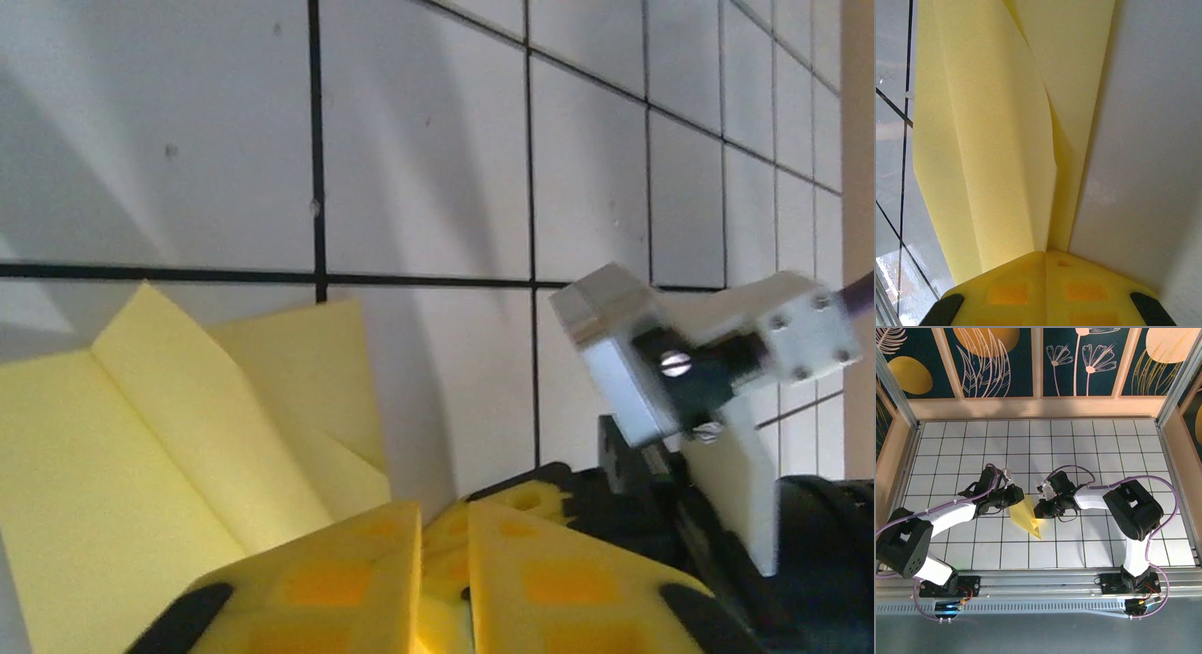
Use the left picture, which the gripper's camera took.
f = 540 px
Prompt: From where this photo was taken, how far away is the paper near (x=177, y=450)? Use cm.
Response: 14 centimetres

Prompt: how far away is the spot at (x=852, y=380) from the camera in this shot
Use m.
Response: 0.57 metres

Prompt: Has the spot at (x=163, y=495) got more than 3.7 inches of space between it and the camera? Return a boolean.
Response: True

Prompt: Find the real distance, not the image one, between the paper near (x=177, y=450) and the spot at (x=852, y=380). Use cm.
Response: 67 centimetres

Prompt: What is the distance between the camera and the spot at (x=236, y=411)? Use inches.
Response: 6 inches

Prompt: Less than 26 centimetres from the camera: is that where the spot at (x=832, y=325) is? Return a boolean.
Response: True

